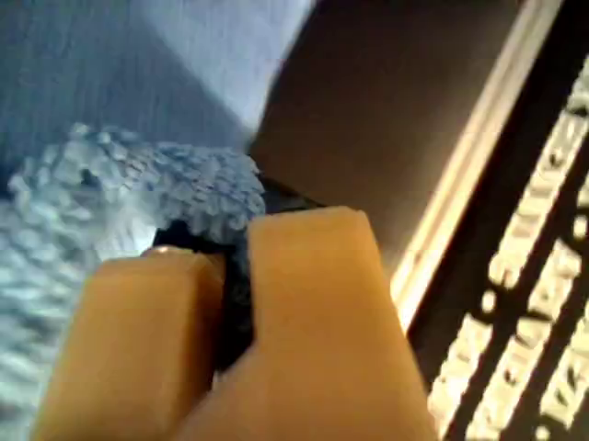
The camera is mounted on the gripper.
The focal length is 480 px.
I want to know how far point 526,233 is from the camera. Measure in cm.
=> It's 45.3 cm away.
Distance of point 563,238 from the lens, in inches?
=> Looks like 17.3 in.
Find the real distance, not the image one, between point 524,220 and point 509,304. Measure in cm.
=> I get 8.5 cm.
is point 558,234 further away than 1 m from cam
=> Nope.
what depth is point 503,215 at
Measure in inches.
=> 18.2 in, roughly.
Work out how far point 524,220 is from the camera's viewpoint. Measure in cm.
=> Depth: 45.6 cm.
